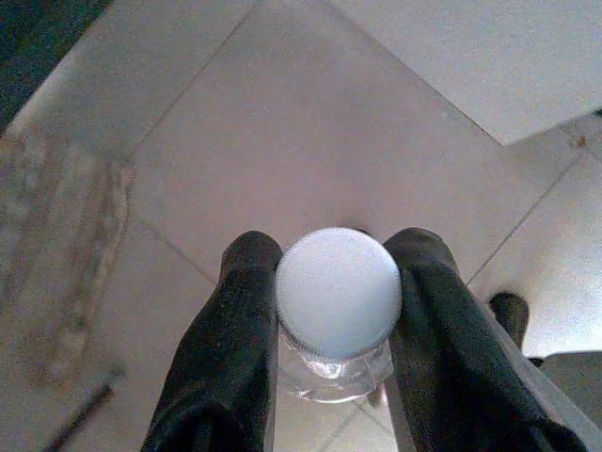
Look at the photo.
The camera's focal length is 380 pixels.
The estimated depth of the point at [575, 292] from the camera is 25 inches.
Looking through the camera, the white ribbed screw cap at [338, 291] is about 3 inches away.
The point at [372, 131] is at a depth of 26 inches.
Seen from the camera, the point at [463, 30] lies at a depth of 19 inches.
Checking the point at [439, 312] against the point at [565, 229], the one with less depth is the point at [439, 312].
